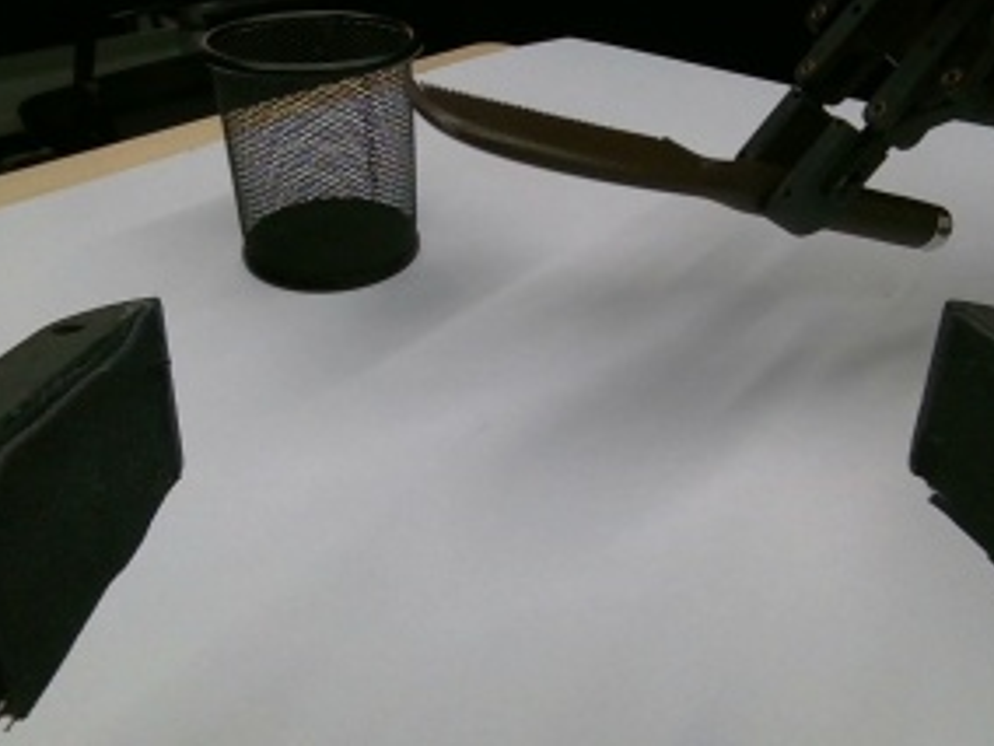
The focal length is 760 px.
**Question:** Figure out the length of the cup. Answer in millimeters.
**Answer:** Around 126mm.

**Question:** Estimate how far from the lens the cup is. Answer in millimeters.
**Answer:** Around 277mm.

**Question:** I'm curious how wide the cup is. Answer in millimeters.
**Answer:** Around 76mm.

